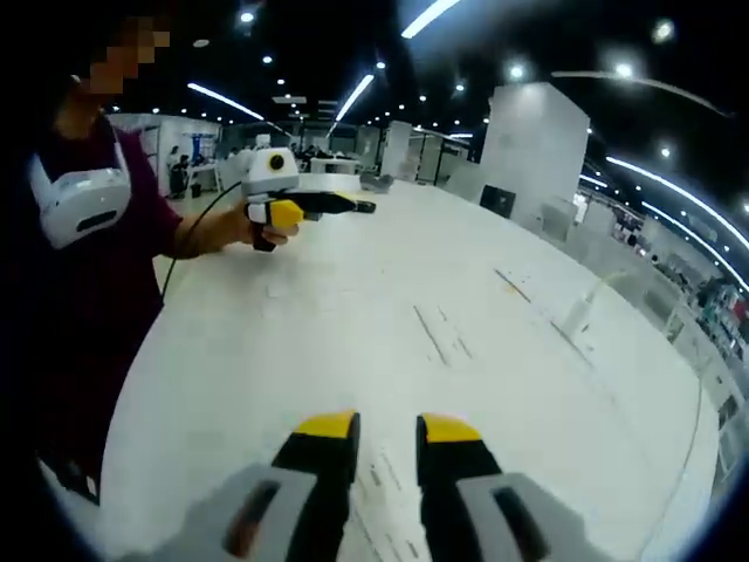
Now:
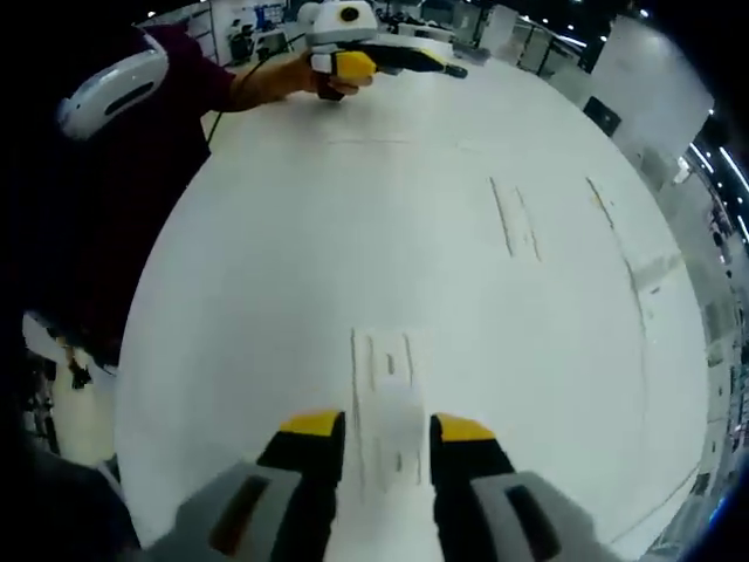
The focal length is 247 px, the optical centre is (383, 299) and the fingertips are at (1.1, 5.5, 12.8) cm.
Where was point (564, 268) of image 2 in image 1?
[495, 356]
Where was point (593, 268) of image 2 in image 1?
[520, 343]
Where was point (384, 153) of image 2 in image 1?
[316, 302]
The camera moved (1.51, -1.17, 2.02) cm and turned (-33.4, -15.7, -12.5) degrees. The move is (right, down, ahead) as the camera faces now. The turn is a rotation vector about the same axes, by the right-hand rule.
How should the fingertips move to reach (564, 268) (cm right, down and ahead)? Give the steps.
Match in image 1: (495, 356)
Lens distortion: too large to triangulate
Depth by eye ~ 18.6 cm
Right of the camera ~ 17.0 cm
Down from the camera ~ -2.9 cm
From the fingertips = (right, down, depth) - fingertips = (17.0, -2.9, 18.6) - (1.1, 5.5, 12.8) = (15.9, -8.4, 5.8) cm
Between the fingers? no
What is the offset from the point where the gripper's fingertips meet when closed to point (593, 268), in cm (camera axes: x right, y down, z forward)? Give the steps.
Match in image 1: (520, 343)
Lens distortion: too large to triangulate
Depth by eye ~ 19.4 cm
Right of the camera ~ 22.8 cm
Down from the camera ~ -3.3 cm
From the fingertips = (right, down, depth) - fingertips = (22.8, -3.3, 19.4) - (1.1, 5.5, 12.8) = (21.7, -8.8, 6.6) cm
Between the fingers? no
